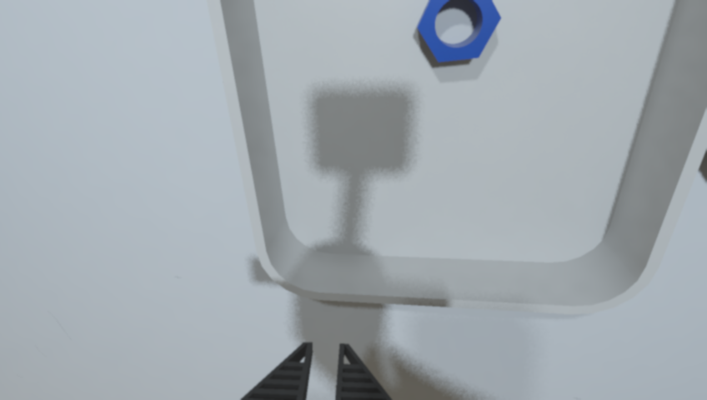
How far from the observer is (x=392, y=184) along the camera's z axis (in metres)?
0.234

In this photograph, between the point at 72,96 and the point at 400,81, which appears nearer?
the point at 400,81

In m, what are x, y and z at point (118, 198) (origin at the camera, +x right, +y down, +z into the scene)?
(-0.166, -0.001, 0.271)

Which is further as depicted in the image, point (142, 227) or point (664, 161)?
point (142, 227)

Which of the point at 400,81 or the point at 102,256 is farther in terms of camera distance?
the point at 102,256

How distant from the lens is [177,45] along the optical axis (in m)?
0.215

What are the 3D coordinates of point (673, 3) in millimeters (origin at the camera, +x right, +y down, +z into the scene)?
(145, -89, 174)

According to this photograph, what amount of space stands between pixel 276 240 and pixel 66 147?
15.8 centimetres

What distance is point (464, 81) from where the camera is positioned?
20.1 centimetres

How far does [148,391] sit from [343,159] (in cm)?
32.2

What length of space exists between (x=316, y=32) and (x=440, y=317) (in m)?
0.209

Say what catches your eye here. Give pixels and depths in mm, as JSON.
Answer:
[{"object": "nut", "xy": [469, 43], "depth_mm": 177}]

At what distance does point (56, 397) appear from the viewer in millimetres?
403

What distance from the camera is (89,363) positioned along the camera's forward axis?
0.367m

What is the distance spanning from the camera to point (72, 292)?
32.3cm

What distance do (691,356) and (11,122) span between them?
1.607ft

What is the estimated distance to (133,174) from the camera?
10.21 inches

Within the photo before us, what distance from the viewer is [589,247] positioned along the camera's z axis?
0.236 m
